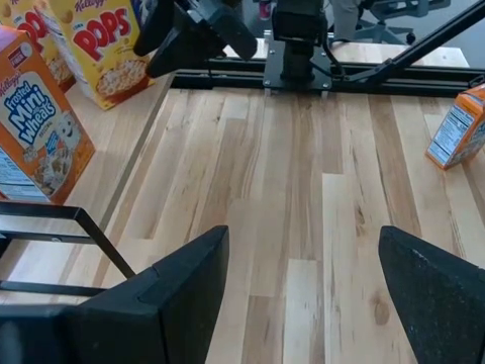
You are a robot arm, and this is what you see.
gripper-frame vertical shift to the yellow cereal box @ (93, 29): 8.9 centimeters up.
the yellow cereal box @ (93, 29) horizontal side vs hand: Left.
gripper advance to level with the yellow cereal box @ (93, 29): 24.8 centimeters.
